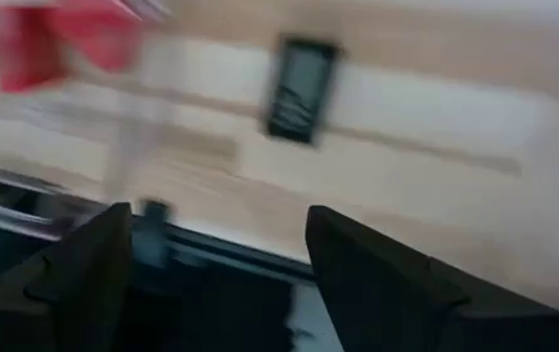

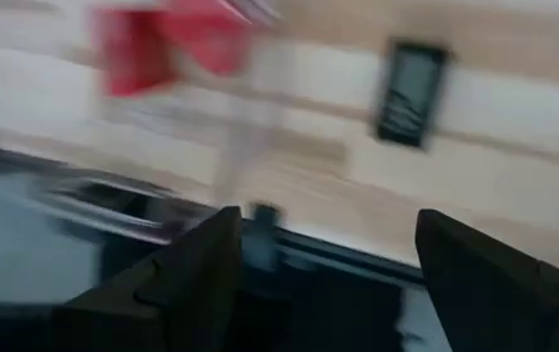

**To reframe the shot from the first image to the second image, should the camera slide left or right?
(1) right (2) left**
(2) left

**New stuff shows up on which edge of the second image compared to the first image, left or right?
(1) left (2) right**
(1) left

